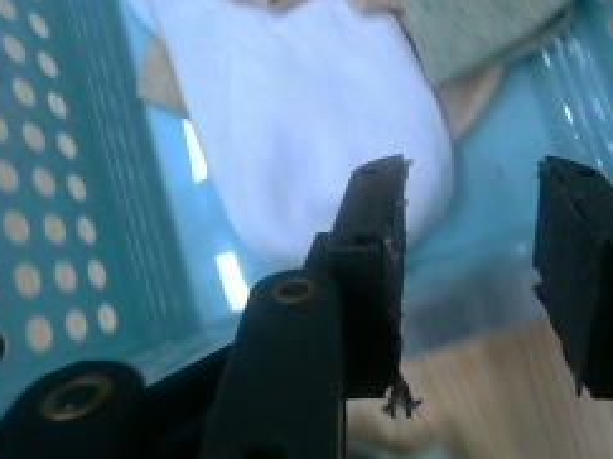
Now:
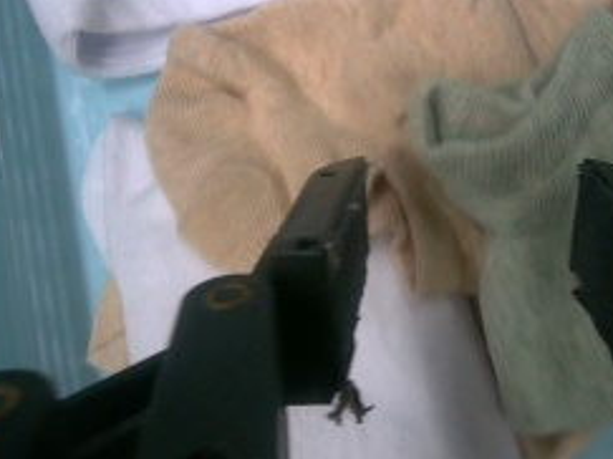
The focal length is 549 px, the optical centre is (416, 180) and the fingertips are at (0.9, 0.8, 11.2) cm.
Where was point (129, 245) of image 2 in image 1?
out of view
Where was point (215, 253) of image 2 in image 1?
out of view
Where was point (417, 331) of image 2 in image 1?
[364, 35]
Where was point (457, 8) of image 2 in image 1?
out of view
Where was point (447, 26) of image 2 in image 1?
out of view
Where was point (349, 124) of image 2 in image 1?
out of view
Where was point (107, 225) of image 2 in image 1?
out of view
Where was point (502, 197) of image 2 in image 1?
out of view
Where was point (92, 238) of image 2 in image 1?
[134, 14]
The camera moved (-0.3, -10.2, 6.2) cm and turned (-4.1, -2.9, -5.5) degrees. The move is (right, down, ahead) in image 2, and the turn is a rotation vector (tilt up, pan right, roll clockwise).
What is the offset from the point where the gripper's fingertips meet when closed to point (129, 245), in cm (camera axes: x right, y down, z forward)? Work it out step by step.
Same point in image 1: out of view, so can't triangulate
Estimated depth ≈ 13.2 cm
Right of the camera = (x − centre x) × depth / focal length = (129 − 416) × 13.2 / 549 = -6.9 cm
Down from the camera = (y − centre y) × depth / focal length = (245 − 180) × 13.2 / 549 = 1.6 cm
Offset = (right, down, depth) − fingertips = (-6.9, 1.6, 13.2) − (0.9, 0.8, 11.2) = (-7.8, 0.8, 2.0) cm
Between the fingers? no
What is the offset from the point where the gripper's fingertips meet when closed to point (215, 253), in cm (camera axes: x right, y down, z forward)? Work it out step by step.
Same point in image 1: out of view, so can't triangulate
Estimated depth ≈ 12.4 cm
Right of the camera = (x − centre x) × depth / focal length = (215 − 416) × 12.4 / 549 = -4.5 cm
Down from the camera = (y − centre y) × depth / focal length = (253 − 180) × 12.4 / 549 = 1.6 cm
Offset = (right, down, depth) − fingertips = (-4.5, 1.6, 12.4) − (0.9, 0.8, 11.2) = (-5.4, 0.8, 1.2) cm
Between the fingers? no
